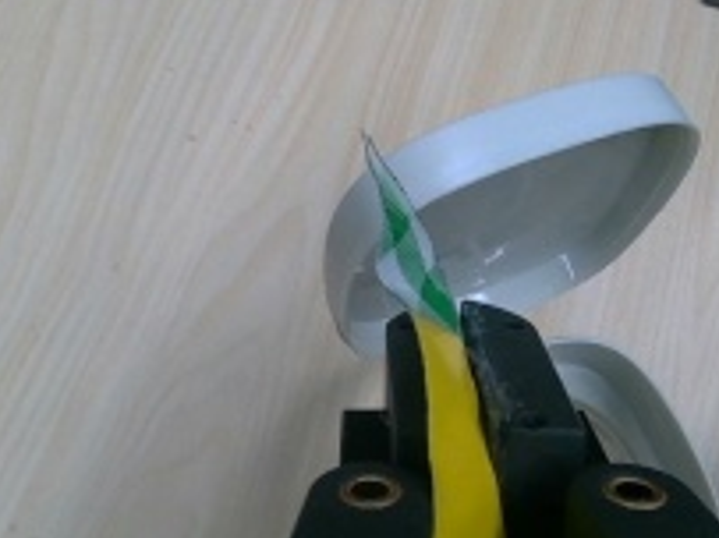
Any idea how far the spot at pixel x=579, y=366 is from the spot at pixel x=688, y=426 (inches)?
I'd say 5.0 inches.
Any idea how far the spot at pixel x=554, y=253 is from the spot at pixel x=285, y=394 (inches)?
I'd say 5.4 inches.
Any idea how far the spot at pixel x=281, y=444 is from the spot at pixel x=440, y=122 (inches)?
I'd say 6.2 inches.
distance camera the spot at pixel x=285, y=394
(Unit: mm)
Around 288 millimeters.
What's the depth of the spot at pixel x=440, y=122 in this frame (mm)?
342 millimeters, roughly.
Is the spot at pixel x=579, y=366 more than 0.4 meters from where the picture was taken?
No.
